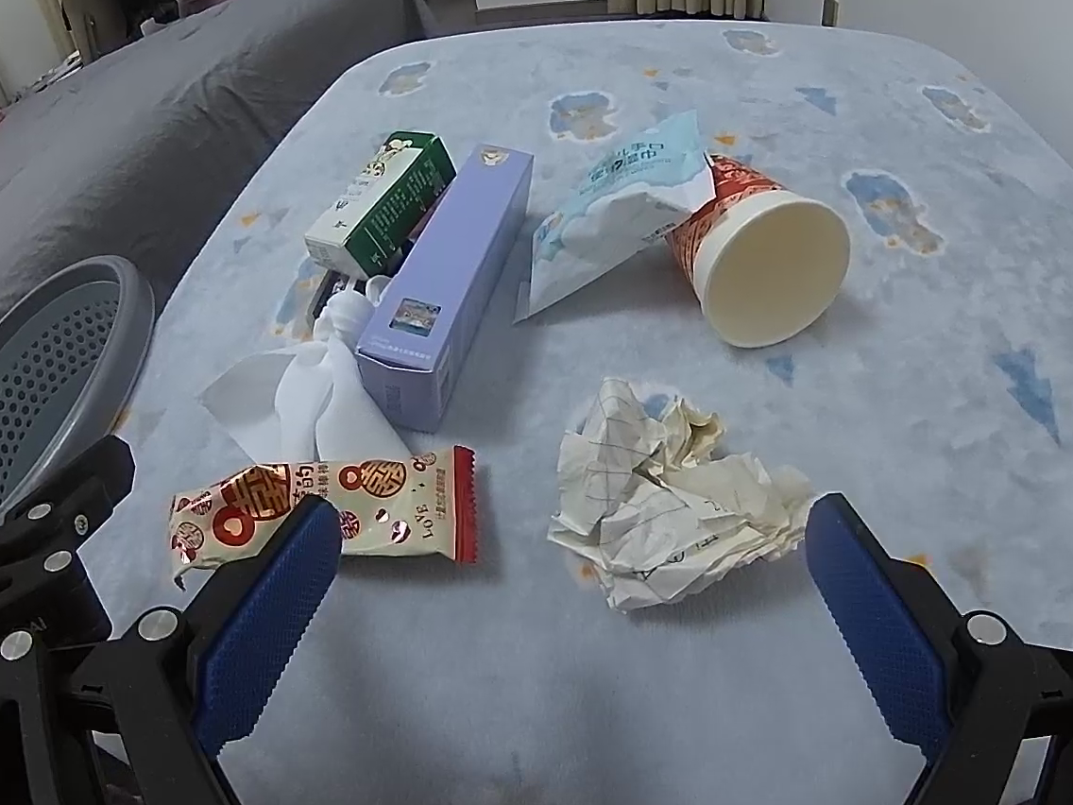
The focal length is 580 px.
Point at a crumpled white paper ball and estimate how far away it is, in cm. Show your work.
Position in the image: (669, 500)
Opposite edges: (561, 440), (745, 566)
Span in pixels = sqrt((745 - 561)**2 + (566 - 440)**2) = 223 px
Actual span ~ 6.7 cm
Distance = focal length * actual span / span in pixels = 580 * 6.7 / 223 = 17.4 cm
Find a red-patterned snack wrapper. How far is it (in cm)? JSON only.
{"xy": [398, 507], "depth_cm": 18.6}
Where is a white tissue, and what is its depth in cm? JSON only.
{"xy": [305, 396], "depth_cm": 21.9}
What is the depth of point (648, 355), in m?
0.253
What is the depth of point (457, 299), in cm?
22.4
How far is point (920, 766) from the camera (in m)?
0.129
